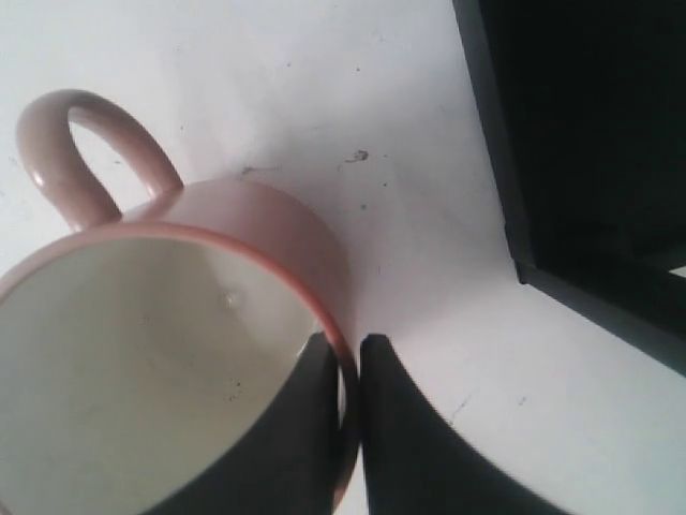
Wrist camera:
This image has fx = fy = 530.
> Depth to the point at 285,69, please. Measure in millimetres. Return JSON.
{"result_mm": 193}
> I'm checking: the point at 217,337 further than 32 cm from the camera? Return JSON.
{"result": false}
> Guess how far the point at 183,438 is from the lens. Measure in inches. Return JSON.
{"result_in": 5.9}
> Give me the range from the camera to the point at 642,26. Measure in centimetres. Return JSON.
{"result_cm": 17.8}
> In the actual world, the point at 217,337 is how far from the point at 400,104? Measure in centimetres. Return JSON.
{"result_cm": 10.6}
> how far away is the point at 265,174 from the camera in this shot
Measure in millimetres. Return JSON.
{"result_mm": 195}
